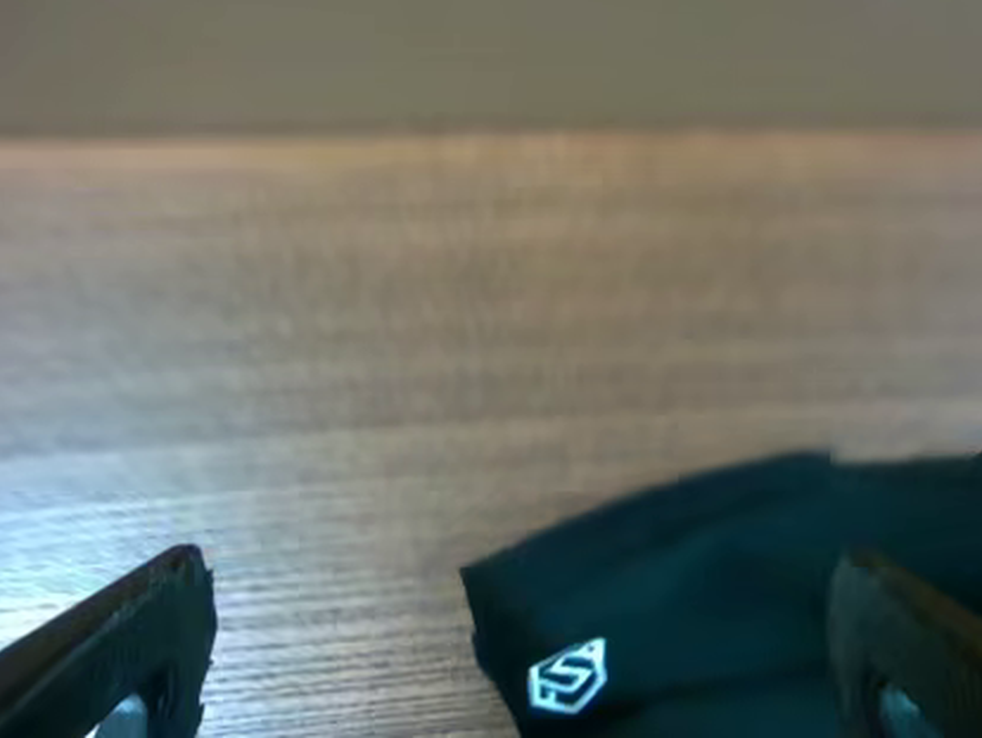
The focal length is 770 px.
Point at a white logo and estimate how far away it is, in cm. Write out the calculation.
Pixel: (568, 679)
Edge pixels: (527, 676), (606, 676)
Apparent size = 606 - 527 = 79 px
Actual size ≈ 1.8 cm
Distance from the camera = focal length * actual size / apparent size = 770 * 1.8 / 79 = 17.5 cm
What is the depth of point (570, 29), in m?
0.215
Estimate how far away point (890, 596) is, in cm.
8.0
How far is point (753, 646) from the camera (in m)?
0.177
